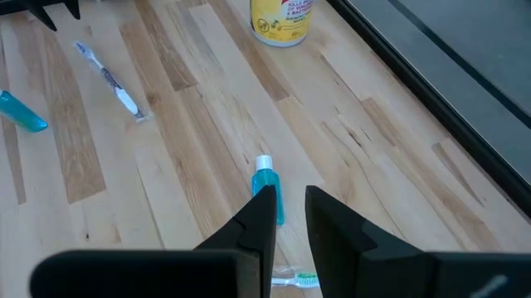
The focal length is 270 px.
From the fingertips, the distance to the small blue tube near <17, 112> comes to forty-one centimetres.
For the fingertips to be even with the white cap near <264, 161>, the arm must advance twenty-three centimetres.
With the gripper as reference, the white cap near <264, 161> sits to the left.
